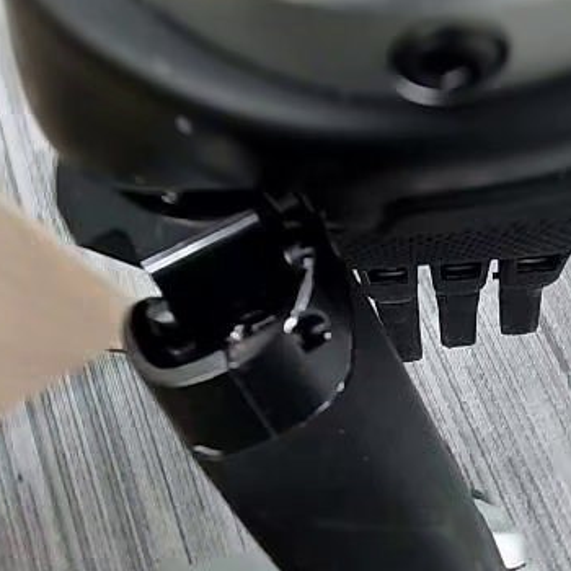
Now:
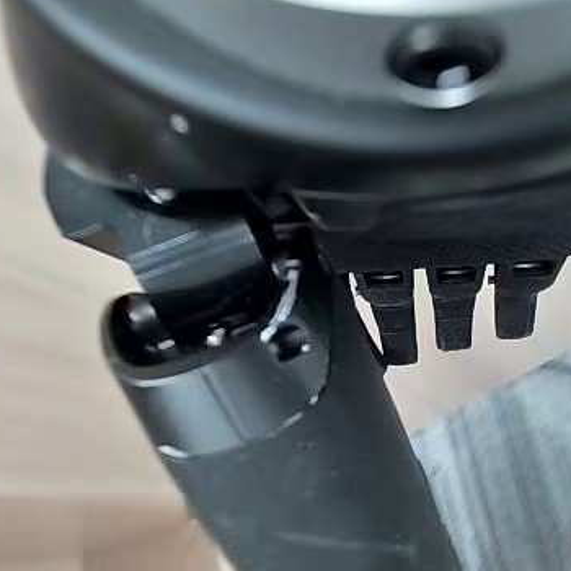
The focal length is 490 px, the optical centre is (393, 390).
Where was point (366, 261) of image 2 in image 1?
on the gripper
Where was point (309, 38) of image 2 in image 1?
moved
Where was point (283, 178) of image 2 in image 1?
on the gripper
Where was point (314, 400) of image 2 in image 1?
moved
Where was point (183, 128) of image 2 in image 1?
on the gripper
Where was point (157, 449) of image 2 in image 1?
on the gripper
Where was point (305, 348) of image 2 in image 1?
moved
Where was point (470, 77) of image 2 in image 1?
moved
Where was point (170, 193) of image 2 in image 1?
on the gripper
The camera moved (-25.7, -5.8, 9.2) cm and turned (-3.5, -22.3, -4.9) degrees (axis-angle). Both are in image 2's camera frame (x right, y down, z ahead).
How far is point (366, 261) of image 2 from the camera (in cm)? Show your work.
Same point in image 1: it moves with the camera, so can't triangulate
Estimated depth: about 7.1 cm
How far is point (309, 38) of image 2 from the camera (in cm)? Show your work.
Same point in image 1: it moved, so can't triangulate
Estimated depth: about 4.0 cm
